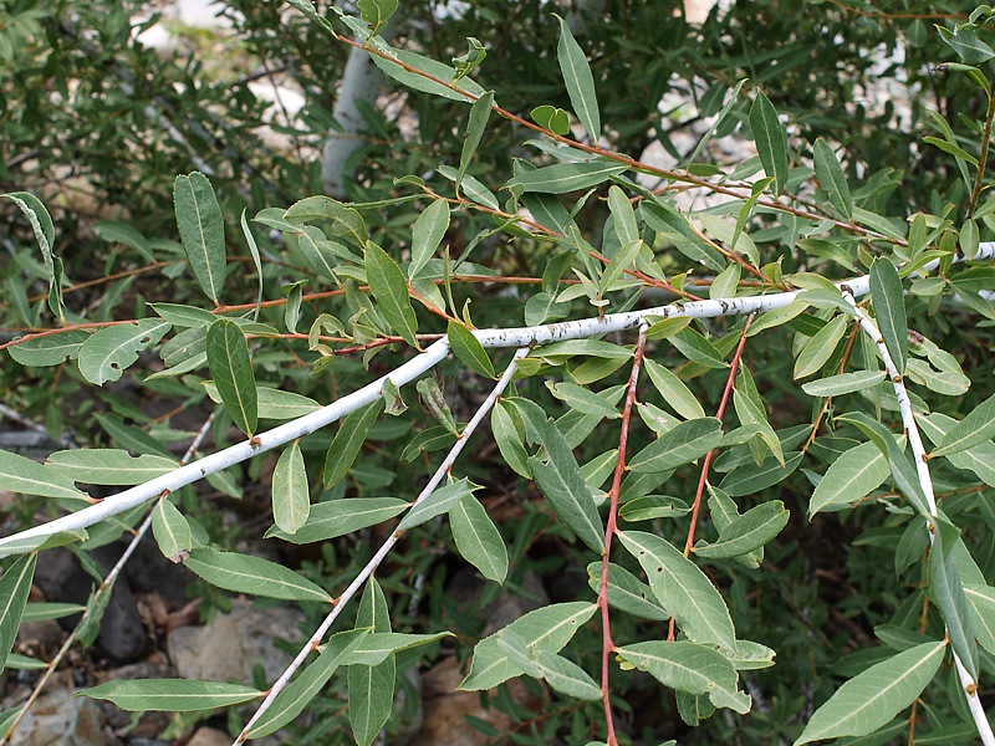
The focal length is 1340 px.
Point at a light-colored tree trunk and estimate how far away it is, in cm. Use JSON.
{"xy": [351, 117], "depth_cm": 86.3}
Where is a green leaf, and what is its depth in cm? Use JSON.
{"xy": [172, 694], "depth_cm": 39.5}
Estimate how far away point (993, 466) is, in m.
0.40
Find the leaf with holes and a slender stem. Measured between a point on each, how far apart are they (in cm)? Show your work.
Leaf with holes: pixel (118, 348), depth ≈ 43.9 cm
Slender stem: pixel (709, 456), depth ≈ 45.4 cm
Offset in the image plane ≈ 19.9 cm
Depth offset = 45.4 − 43.9 = 1.5 cm
Distance = √(offset in the image plane² + depth offset²) = √(19.9² + 1.5²) = 20.0 cm
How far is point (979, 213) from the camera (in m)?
0.50
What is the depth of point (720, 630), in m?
0.37
